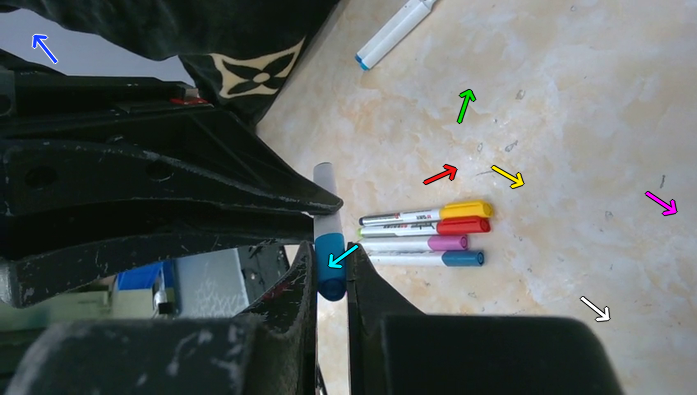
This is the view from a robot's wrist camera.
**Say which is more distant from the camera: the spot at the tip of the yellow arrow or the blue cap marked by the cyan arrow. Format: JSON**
{"value": "spot at the tip of the yellow arrow"}

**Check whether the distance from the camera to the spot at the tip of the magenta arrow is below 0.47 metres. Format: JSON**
{"value": true}

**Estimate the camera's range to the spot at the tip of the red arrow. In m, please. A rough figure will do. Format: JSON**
{"value_m": 0.30}

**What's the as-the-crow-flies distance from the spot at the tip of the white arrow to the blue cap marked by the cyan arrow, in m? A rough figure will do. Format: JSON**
{"value_m": 0.19}

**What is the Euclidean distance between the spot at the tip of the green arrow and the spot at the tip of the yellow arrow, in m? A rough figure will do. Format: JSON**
{"value_m": 0.09}

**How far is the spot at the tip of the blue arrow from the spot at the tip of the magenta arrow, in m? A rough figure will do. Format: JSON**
{"value_m": 0.83}

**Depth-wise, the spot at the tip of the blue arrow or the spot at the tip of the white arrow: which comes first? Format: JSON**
{"value": "spot at the tip of the white arrow"}

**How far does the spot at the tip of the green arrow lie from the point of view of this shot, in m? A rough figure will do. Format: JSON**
{"value_m": 0.29}

